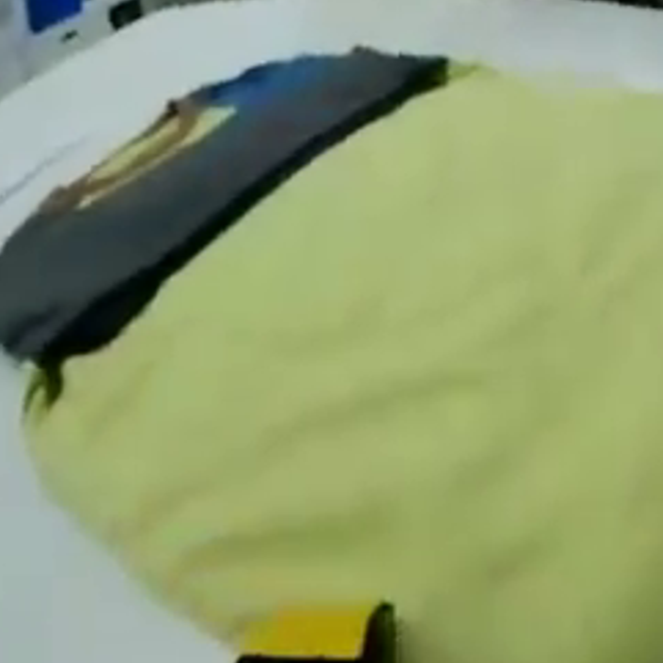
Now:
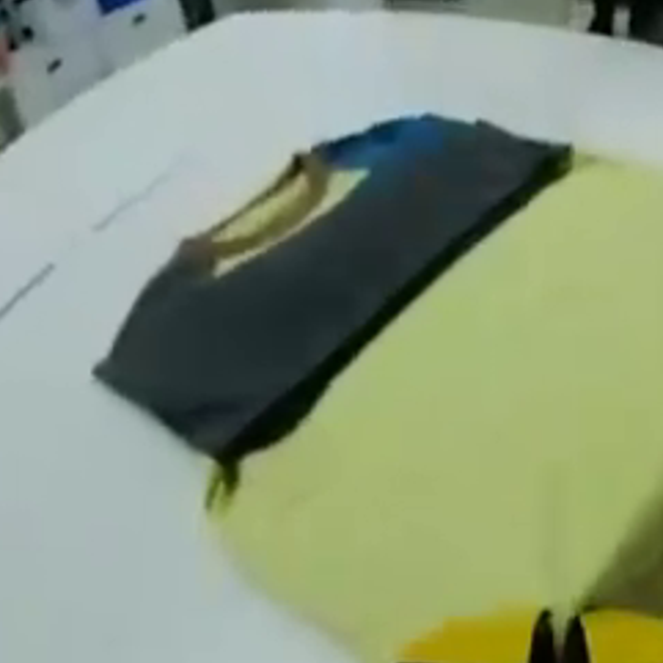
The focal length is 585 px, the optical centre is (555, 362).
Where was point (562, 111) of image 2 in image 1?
[487, 48]
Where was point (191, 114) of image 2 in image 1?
[98, 95]
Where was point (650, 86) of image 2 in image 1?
[584, 27]
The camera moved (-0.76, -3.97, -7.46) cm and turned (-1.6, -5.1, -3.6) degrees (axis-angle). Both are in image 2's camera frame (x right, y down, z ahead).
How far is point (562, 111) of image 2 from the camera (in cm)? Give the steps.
Same point in image 1: (487, 48)
Lens distortion: too large to triangulate
Depth ≈ 48.3 cm
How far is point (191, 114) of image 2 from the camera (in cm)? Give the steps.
Same point in image 1: (98, 95)
Lens distortion: too large to triangulate
Depth ≈ 54.6 cm
